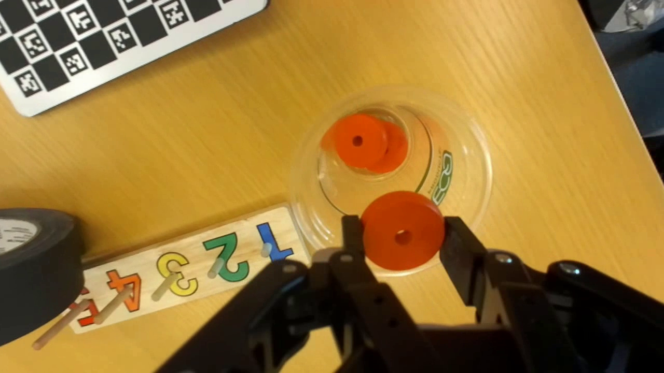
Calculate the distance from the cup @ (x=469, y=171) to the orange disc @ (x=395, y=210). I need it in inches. About 6.1 in.
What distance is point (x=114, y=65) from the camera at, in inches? About 10.1 in.
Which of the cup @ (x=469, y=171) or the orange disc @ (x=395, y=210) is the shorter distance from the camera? The orange disc.
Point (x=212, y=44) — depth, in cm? About 26.4 cm.
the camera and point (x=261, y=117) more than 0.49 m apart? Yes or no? No.
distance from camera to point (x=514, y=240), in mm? About 309 mm.
